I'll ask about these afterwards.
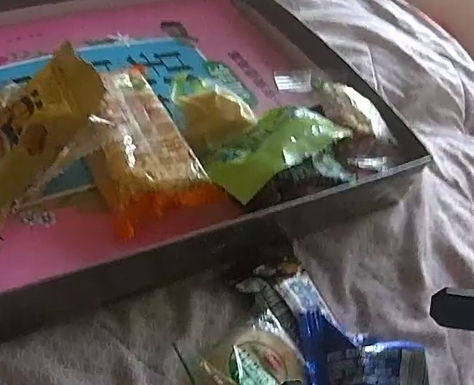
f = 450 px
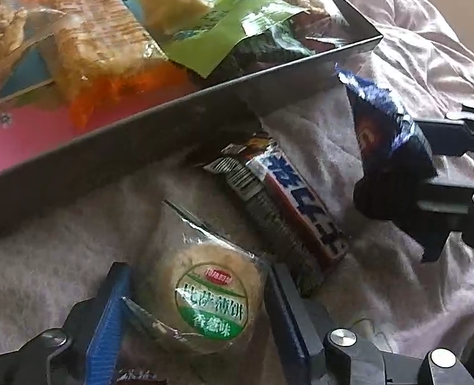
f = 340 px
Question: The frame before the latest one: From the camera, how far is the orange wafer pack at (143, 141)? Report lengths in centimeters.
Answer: Around 20cm.

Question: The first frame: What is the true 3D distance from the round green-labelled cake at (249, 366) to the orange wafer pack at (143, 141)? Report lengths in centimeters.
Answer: roughly 11cm

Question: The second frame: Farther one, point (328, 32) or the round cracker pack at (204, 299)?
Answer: Point (328, 32), by depth.

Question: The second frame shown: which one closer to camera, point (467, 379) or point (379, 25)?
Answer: Point (467, 379).

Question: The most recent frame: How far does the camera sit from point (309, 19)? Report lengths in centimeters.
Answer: Somewhere near 17cm.

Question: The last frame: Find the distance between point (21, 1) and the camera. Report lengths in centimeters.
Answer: Roughly 12cm from the viewpoint.

